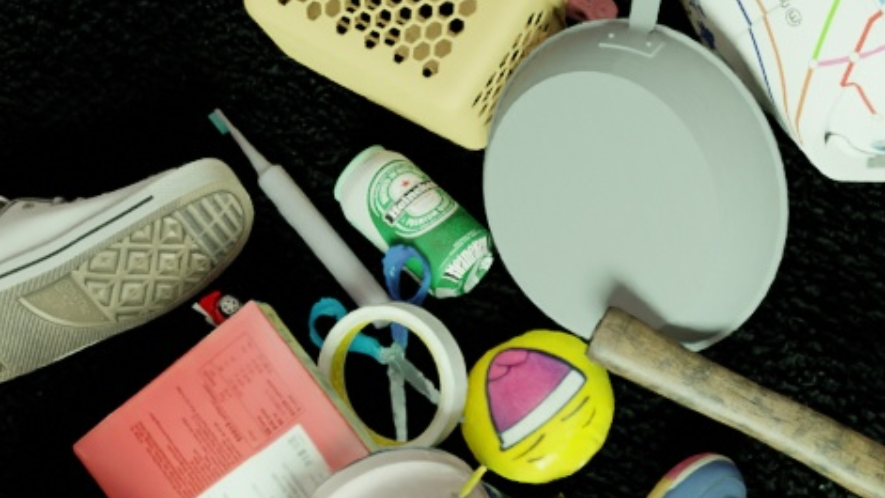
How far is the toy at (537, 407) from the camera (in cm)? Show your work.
Opposite edges: (537, 329), (537, 484)
Actual size parallel to the image plane ≈ 9.2 cm
Size in pixels = 484 - 329 = 155 px
Focal length ≈ 1720 px
Distance = focal length × actual size / size in pixels = 1720 × 9.2 / 155 = 102.1 cm
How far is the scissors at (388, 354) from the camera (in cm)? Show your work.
Opposite edges: (387, 252), (450, 431)
Actual size parallel to the image plane ≈ 11.5 cm
Size in pixels = √((450 - 387)² + (431 - 252)²) = 190 px
Distance = focal length × actual size / size in pixels = 1720 × 11.5 / 190 = 104.1 cm
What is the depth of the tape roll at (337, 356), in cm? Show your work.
Opposite edges: (317, 367), (466, 368)
Actual size parallel to the image plane ≈ 8.9 cm
Size in pixels = √((466 - 317)² + (368 - 367)²) = 149 px
Distance = focal length × actual size / size in pixels = 1720 × 8.9 / 149 = 102.7 cm
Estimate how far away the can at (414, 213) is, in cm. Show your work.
Opposite edges: (347, 164), (480, 283)
Actual size parallel to the image plane ≈ 11.0 cm
Size in pixels = √((480 - 347)² + (283 - 164)²) = 178 px
Distance = focal length × actual size / size in pixels = 1720 × 11.0 / 178 = 106.3 cm
